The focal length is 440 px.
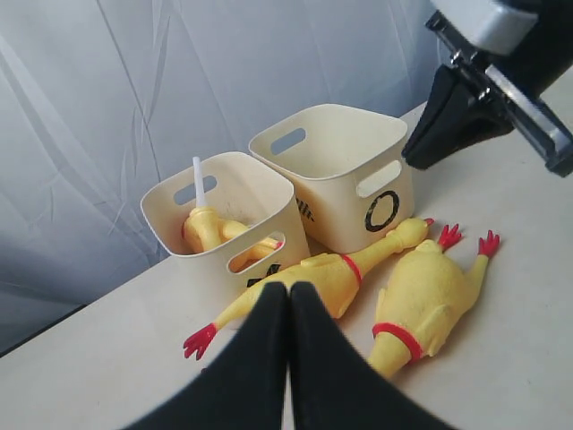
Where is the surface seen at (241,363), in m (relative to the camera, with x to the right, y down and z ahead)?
(-0.008, 0.029, 0.077)

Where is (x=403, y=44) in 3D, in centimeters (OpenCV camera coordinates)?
(27.8, -35.5, 104.7)

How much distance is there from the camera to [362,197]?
1.927 feet

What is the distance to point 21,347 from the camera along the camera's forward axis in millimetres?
697

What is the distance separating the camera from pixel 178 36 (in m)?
0.803

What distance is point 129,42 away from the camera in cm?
76.4

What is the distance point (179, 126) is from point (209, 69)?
0.407 ft

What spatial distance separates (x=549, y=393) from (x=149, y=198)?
55.3 centimetres

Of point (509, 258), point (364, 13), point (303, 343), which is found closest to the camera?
point (303, 343)

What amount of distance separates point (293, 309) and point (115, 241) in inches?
34.29

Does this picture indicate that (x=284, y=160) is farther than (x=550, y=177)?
Yes

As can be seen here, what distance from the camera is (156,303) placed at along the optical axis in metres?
0.689

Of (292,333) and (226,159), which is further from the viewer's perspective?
(226,159)

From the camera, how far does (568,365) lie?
16.82 inches

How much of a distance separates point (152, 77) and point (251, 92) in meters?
0.201

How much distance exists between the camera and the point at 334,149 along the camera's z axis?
813 millimetres

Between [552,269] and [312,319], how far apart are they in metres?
0.534

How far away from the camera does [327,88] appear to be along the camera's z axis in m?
0.997

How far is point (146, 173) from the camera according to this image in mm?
859

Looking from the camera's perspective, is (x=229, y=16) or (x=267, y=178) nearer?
(x=267, y=178)

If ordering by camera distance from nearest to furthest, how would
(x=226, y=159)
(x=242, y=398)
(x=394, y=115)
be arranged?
(x=242, y=398)
(x=226, y=159)
(x=394, y=115)

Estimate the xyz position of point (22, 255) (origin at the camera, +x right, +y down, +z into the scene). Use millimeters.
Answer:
(-499, 116, 847)

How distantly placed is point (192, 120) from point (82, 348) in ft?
1.452
